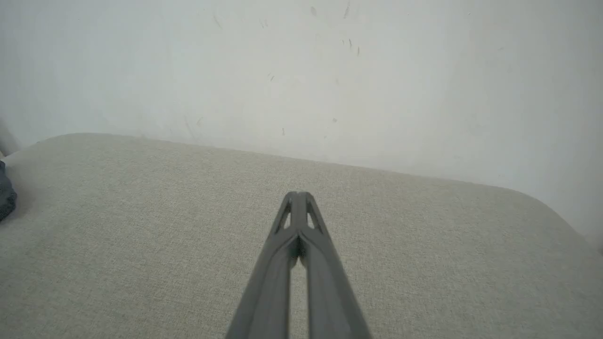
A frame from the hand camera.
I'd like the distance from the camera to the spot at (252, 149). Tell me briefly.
Close to 0.636 metres.

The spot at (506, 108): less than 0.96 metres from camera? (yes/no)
Yes

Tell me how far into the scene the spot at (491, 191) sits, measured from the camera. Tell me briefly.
0.435 metres or so.

